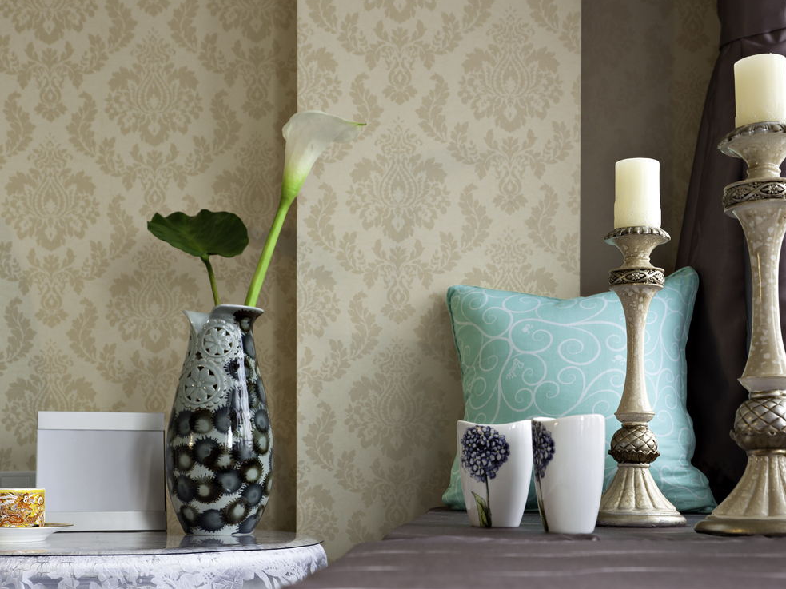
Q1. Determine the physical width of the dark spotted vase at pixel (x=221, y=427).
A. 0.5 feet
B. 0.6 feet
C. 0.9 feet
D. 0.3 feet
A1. A

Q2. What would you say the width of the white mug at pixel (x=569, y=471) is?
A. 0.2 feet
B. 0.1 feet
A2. A

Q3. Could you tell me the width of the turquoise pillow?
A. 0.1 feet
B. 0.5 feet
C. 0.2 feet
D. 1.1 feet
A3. D

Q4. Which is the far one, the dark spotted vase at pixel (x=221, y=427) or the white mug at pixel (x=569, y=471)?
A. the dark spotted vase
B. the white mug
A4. A

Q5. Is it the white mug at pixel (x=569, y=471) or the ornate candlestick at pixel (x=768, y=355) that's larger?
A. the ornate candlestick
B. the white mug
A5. A

